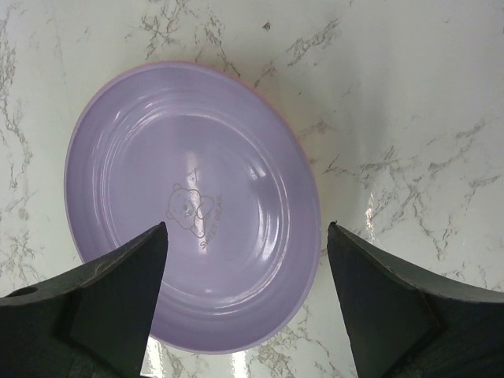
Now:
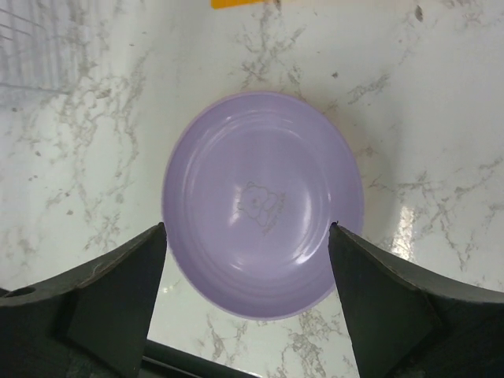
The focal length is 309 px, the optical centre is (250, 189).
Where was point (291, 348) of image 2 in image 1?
[257, 360]
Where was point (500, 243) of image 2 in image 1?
[481, 225]
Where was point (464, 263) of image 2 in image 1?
[441, 251]
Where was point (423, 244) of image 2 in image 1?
[394, 234]
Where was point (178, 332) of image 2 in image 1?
hidden
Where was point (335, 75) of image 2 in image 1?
[266, 26]
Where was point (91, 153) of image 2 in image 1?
out of view
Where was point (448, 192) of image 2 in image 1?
[420, 170]
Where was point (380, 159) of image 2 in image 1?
[336, 136]
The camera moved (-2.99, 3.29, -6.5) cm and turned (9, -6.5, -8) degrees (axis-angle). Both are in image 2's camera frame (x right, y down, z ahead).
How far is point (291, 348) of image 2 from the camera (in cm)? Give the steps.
Same point in image 1: (257, 360)
Lens distortion: small
Without the rotation = (257, 360) rotated by (-9, 6.5, 8) degrees = (265, 433)
Shift in y = 433 - 348 = 85 px
Pixels from centre = 433 - 189 = 244 px
Depth = (focal length * move down - pixels from centre * move ahead) / shift = (309 * 3.29 - 244 * (-6.5)) / 85 = (1016.61 - (-1586)) / 85 = 2602.61 / 85 = 30.6 cm
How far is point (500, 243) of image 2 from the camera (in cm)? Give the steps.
Same point in image 1: (481, 225)
Lens distortion: small
Without the rotation = (481, 225) rotated by (-9, 6.5, 8) degrees = (541, 322)
Shift in y = 322 - 243 = 79 px
Pixels from centre = 322 - 189 = 133 px
Depth = (focal length * move down - pixels from centre * move ahead) / shift = (309 * 3.29 - 133 * (-6.5)) / 79 = (1016.61 - (-864.5)) / 79 = 1881.11 / 79 = 23.8 cm
